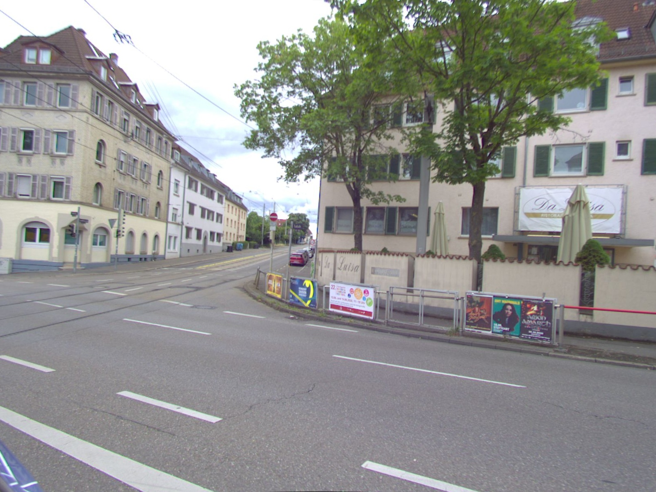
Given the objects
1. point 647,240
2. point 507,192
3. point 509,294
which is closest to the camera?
point 509,294

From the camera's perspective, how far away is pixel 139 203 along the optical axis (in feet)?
118

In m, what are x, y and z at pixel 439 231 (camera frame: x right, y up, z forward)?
(4.79, 0.63, 17.68)

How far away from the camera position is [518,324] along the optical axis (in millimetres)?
9010

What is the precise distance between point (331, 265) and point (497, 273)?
8547mm

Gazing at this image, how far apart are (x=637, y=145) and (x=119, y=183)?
110ft

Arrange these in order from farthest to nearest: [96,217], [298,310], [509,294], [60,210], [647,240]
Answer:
1. [96,217]
2. [60,210]
3. [647,240]
4. [298,310]
5. [509,294]

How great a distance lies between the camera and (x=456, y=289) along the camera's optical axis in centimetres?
1206

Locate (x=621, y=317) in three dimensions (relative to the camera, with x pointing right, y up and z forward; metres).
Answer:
(6.81, -1.60, 9.63)

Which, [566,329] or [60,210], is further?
[60,210]

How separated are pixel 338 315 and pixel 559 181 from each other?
521 inches

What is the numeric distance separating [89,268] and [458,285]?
26.8m

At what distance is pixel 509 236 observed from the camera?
18.9m

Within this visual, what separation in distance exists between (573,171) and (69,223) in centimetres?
3023

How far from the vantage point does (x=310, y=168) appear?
22.9 m

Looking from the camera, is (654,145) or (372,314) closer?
(372,314)

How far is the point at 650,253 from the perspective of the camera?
695 inches

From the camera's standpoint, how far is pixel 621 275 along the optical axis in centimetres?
968

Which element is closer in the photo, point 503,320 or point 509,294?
point 503,320

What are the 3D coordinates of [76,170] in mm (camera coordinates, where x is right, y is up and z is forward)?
(-17223, 5008, 27657)

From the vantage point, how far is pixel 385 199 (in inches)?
777

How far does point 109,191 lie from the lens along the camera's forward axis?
31195 mm

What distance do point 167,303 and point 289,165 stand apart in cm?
988
